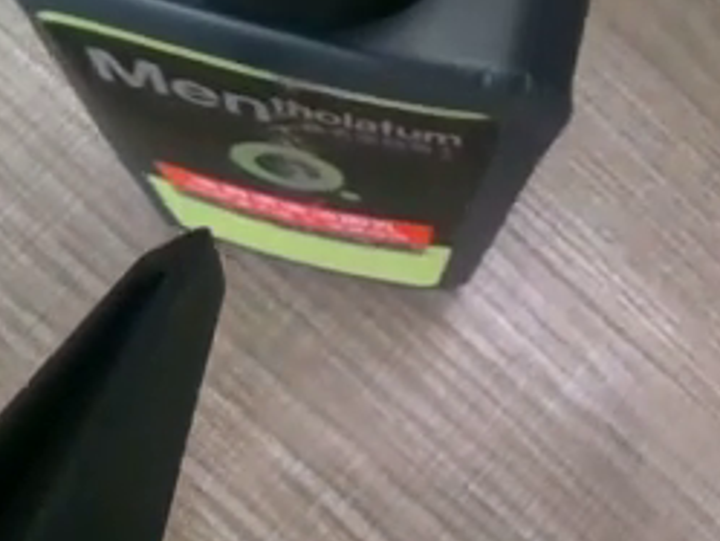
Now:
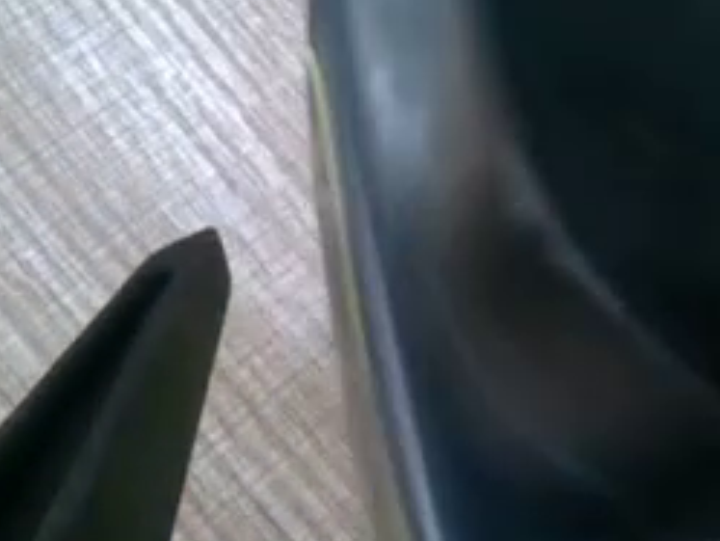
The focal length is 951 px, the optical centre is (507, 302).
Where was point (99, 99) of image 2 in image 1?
out of view
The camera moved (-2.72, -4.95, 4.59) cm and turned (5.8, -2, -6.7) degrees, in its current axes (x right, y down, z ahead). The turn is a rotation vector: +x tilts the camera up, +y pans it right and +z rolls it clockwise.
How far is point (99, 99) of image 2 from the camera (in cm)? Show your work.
Same point in image 1: out of view, so can't triangulate
Depth: about 16.5 cm
